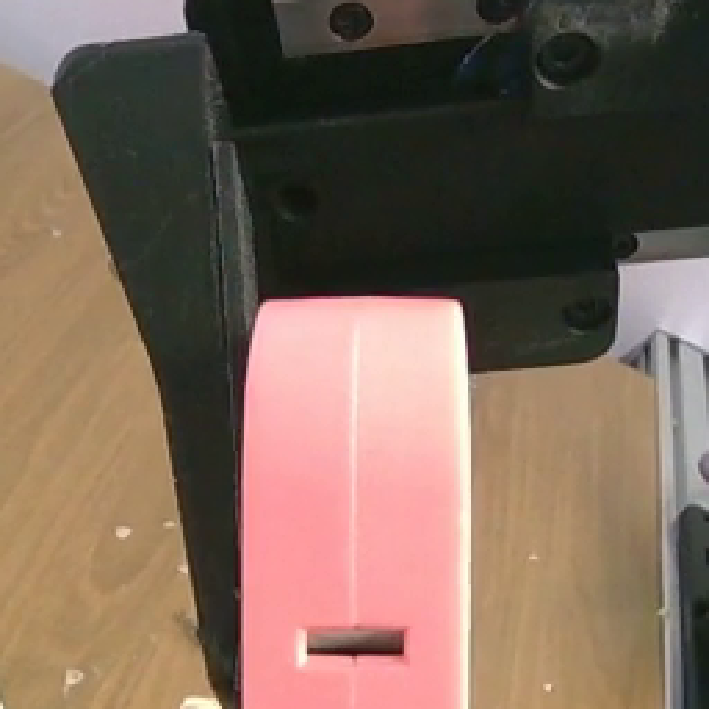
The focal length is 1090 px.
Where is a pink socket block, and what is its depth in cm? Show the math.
Position in the image: (358, 408)
Opposite edges: (242, 685), (466, 685)
Size in the image = 466 - 242 = 224 px
Actual size ≈ 1.6 cm
Distance = focal length * actual size / size in the image = 1090 * 1.6 / 224 = 7.8 cm
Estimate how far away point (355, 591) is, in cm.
7.8
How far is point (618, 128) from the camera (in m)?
0.150
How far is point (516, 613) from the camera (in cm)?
54.2
